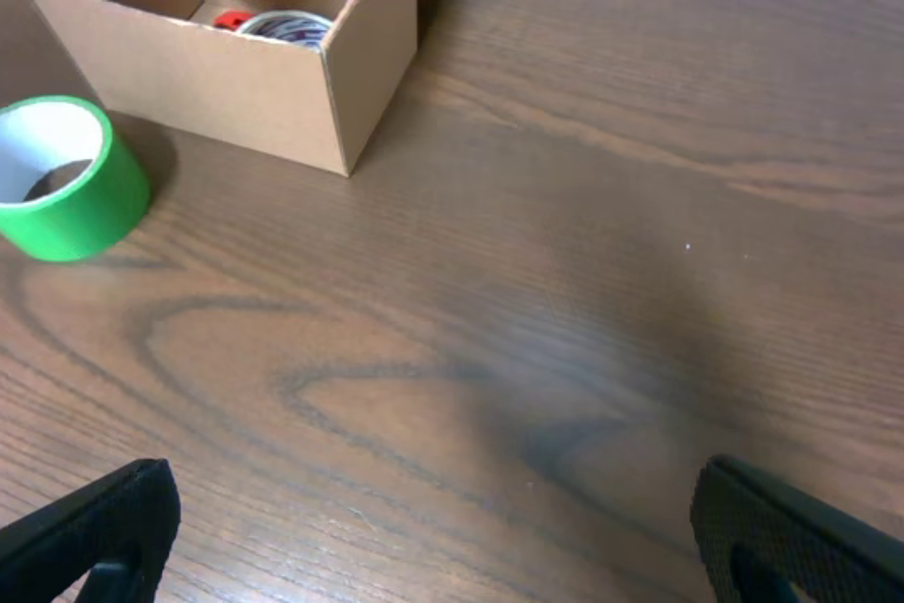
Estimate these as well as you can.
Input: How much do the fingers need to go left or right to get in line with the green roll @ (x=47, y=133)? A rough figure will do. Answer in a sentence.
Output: The lateral shift required before the jaws line up with the green roll is 244 millimetres left.
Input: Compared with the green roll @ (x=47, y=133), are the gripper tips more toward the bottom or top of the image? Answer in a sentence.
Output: The gripper tips are closer to the bottom edge than the green roll @ (x=47, y=133).
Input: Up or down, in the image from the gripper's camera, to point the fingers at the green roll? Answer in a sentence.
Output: For the fingers to point right at the green roll, the wrist-cam view says move up.
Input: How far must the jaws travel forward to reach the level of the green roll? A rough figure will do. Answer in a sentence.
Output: Projected onto the approach axis, the distance from the fingertips to the green roll comes to 278 millimetres.
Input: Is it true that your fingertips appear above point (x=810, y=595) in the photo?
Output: Yes.
